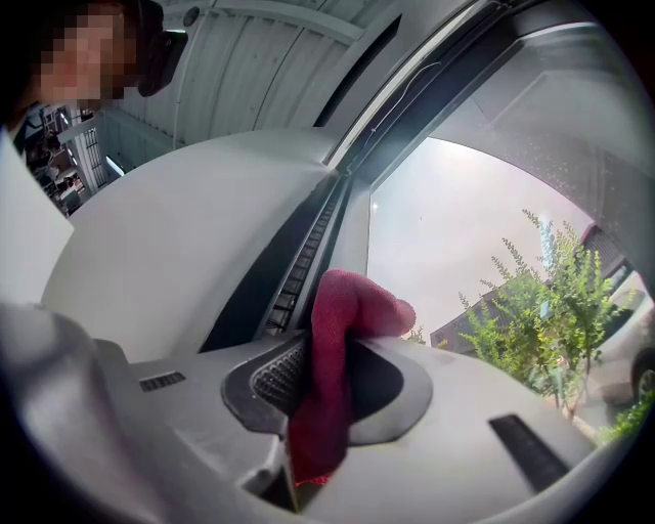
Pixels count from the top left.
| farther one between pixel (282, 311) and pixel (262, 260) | pixel (262, 260) |
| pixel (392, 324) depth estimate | 9.2 centimeters |
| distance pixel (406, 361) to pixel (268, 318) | 9.1 centimeters |
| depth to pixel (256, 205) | 21.1 centimeters |
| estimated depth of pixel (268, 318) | 10.3 centimeters |
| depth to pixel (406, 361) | 5.5 centimeters |
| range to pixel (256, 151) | 28.2 centimeters |
